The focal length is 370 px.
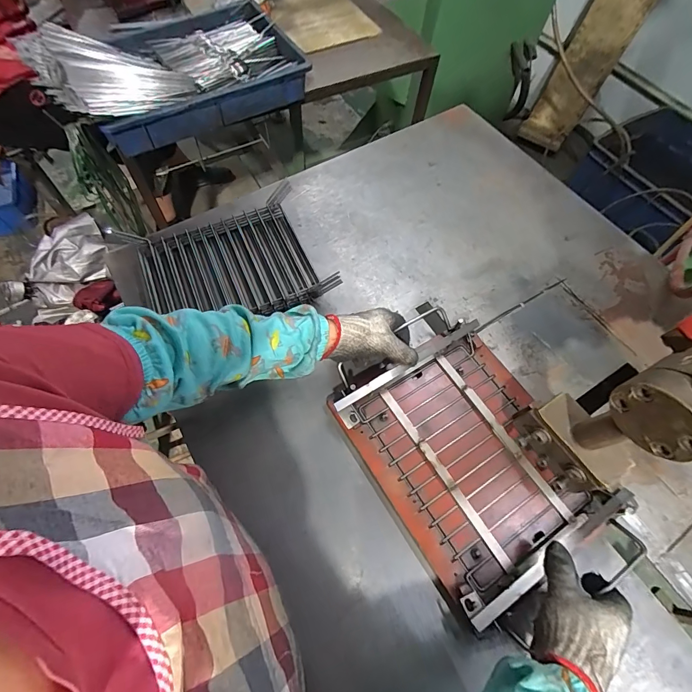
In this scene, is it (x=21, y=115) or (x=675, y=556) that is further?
(x=21, y=115)

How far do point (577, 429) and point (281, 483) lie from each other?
1.131 feet

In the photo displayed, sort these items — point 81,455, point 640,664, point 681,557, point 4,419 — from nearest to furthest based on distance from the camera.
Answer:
point 4,419 → point 81,455 → point 640,664 → point 681,557

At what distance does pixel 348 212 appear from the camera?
26.65 inches

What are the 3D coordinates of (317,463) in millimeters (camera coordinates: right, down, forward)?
(-38, 150, 483)

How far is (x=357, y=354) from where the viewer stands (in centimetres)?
47.2

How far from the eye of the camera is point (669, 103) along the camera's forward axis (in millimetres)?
1688

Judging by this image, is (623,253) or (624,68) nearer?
(623,253)

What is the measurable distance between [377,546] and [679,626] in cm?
33.4

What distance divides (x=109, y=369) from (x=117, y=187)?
99.8 centimetres

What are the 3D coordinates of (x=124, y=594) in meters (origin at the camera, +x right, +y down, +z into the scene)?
(-0.112, 0.125, 0.186)

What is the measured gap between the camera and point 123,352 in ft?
0.997

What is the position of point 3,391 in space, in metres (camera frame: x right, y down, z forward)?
(-0.188, 0.025, 0.195)

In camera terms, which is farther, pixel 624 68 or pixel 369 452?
pixel 624 68

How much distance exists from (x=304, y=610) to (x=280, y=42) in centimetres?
103.6

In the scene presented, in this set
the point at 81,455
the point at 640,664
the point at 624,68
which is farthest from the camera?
the point at 624,68

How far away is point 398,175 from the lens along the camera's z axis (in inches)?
28.21

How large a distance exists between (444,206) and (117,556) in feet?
2.242

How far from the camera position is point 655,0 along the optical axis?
1.618m

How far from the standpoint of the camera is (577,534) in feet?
1.452

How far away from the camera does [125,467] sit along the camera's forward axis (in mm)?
236

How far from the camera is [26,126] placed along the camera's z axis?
0.943 m

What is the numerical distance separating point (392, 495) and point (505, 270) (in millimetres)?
410
